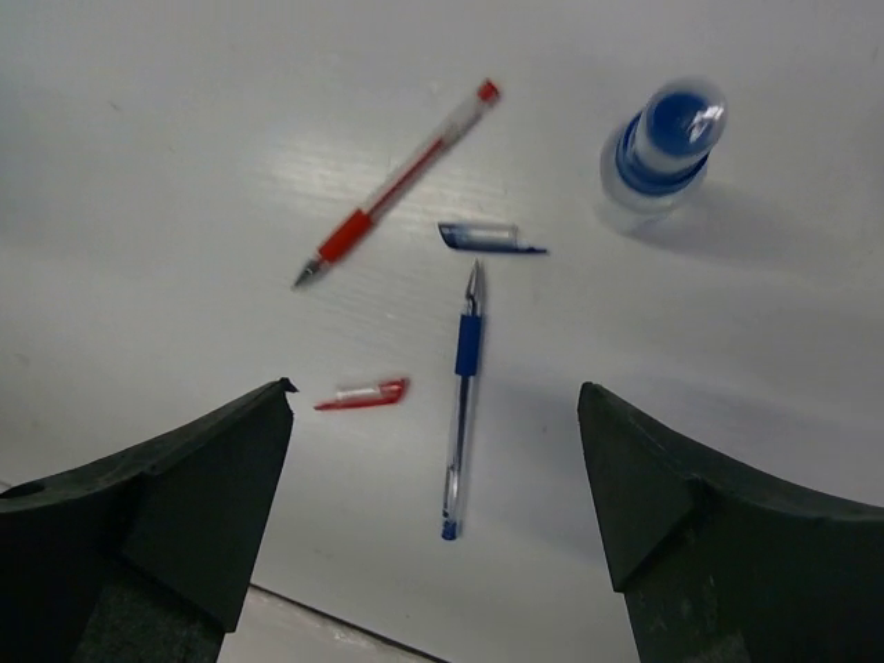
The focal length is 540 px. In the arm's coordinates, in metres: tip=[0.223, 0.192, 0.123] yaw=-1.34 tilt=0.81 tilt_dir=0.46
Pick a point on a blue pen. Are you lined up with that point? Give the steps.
Blue pen: pixel (471, 318)
Going straight down, the gripper lands at: (500, 347)
Offset right in the image ~ -0.012 m
Offset up in the image ~ 0.014 m
Image right, in the arm's axes = (cos(yaw), sin(yaw)) = (cos(-1.34), sin(-1.34)) = (0.229, -0.973)
Image up, in the arm's axes = (-sin(yaw), cos(yaw)) = (0.973, 0.229)
Move = offset right * image right + offset up * image up = -0.012 * (0.229, -0.973) + 0.014 * (0.973, 0.229) = (0.011, 0.015) m
New position = tip + move = (0.223, 0.192) + (0.011, 0.015) = (0.234, 0.207) m
Distance to move = sqrt(0.011**2 + 0.015**2) = 0.019 m
Lined up (within 0.02 m)? 0.019 < 0.02, so yes
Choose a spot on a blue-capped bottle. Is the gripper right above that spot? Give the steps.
Blue-capped bottle: pixel (655, 158)
Going straight down, the gripper lands at: (500, 347)
Offset right in the image ~ 0.056 m
Offset up in the image ~ 0.061 m
Image right, in the arm's axes = (cos(yaw), sin(yaw)) = (cos(-1.34), sin(-1.34)) = (0.229, -0.973)
Image up, in the arm's axes = (-sin(yaw), cos(yaw)) = (0.973, 0.229)
Move = offset right * image right + offset up * image up = 0.056 * (0.229, -0.973) + 0.061 * (0.973, 0.229) = (0.072, -0.041) m
New position = tip + move = (0.223, 0.192) + (0.072, -0.041) = (0.295, 0.151) m
Distance to move = sqrt(0.072**2 + (-0.041)**2) = 0.083 m
Lined up (within 0.02 m)? 0.083 >= 0.02, so no
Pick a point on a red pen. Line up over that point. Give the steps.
Red pen: pixel (467, 113)
Going straight down, the gripper lands at: (500, 347)
Offset right in the image ~ -0.016 m
Offset up in the image ~ 0.108 m
Image right, in the arm's axes = (cos(yaw), sin(yaw)) = (cos(-1.34), sin(-1.34)) = (0.229, -0.973)
Image up, in the arm's axes = (-sin(yaw), cos(yaw)) = (0.973, 0.229)
Move = offset right * image right + offset up * image up = -0.016 * (0.229, -0.973) + 0.108 * (0.973, 0.229) = (0.101, 0.040) m
New position = tip + move = (0.223, 0.192) + (0.101, 0.040) = (0.324, 0.232) m
Distance to move = sqrt(0.101**2 + 0.040**2) = 0.109 m
Lined up before moving (within 0.02 m)? 0.109 >= 0.02, so no
